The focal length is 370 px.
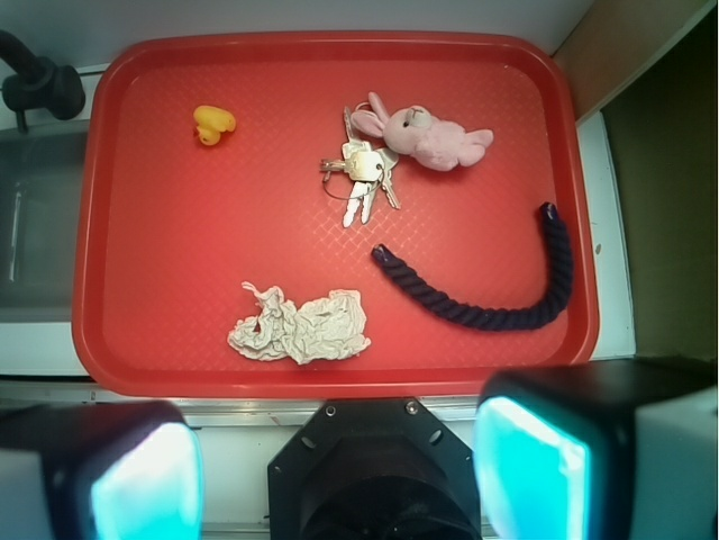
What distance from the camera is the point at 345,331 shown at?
260mm

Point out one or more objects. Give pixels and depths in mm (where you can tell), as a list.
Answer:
- crumpled paper (301, 329): 260 mm
- dark blue rope (495, 318)
- pink plush animal (427, 138): 272 mm
- yellow duck (212, 122): 292 mm
- red tray (147, 291): 287 mm

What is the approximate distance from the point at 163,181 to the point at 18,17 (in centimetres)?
19.7

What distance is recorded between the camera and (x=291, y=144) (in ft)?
0.997

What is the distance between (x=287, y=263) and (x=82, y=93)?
260 millimetres

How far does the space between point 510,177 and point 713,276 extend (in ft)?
0.533

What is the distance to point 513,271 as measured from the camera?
29.3cm

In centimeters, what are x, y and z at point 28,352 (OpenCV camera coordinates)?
(-26.5, 6.5, 29.3)

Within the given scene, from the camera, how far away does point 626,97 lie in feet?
0.982

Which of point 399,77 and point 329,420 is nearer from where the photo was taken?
point 329,420

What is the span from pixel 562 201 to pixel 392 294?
0.536ft

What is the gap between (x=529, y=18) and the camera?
289mm

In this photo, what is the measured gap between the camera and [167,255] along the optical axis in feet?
0.954

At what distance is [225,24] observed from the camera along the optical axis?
30.3cm

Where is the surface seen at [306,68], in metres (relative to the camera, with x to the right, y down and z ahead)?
(-0.031, -0.180, 0.315)

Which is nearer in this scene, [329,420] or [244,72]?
[329,420]

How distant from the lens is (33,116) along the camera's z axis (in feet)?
1.055
